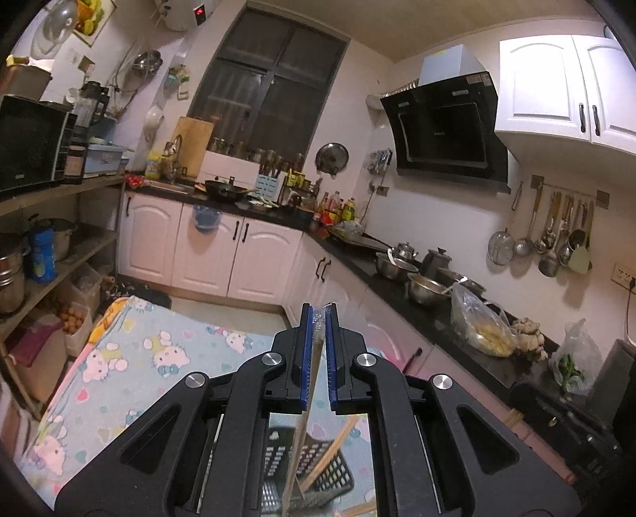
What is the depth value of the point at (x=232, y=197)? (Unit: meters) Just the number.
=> 1.47
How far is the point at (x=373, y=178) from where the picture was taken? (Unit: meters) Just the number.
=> 1.97
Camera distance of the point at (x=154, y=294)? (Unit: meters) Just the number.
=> 1.37
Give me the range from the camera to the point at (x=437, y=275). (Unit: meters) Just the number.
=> 1.02
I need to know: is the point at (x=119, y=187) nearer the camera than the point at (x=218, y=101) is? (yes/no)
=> yes
